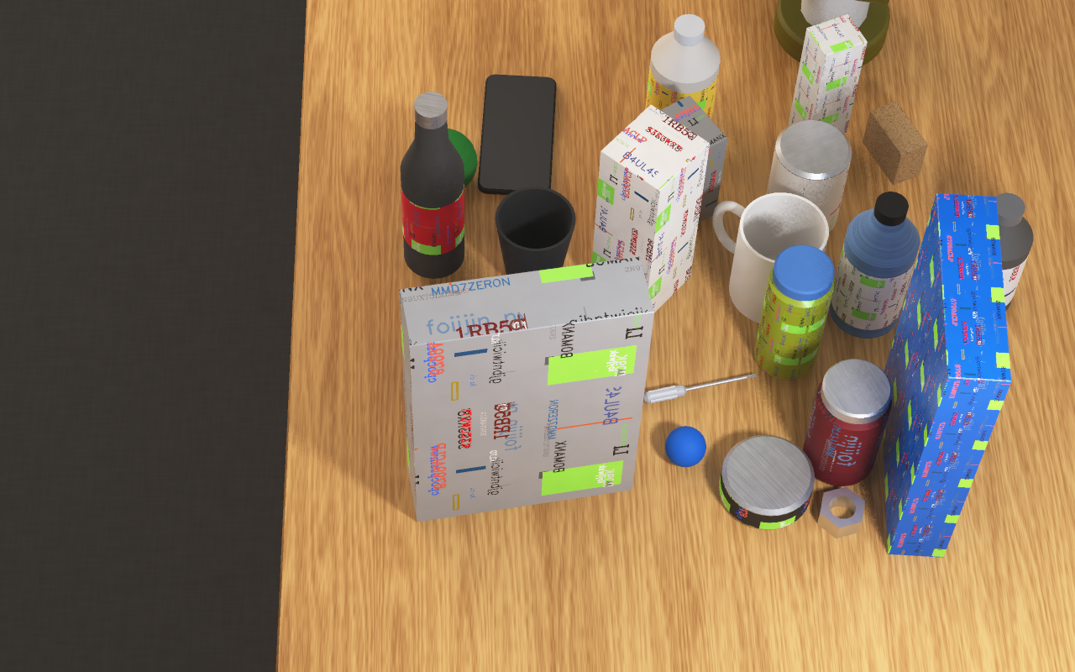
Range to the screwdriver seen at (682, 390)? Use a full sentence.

The z-distance from the camera to the screwdriver seen at (682, 390) is 2.1 meters.

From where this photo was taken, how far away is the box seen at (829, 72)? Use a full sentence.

The estimated depth of the box seen at (829, 72) from the camera is 2.1 meters.

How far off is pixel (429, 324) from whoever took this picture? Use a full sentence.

Pixel (429, 324) sits 1.8 meters from the camera.

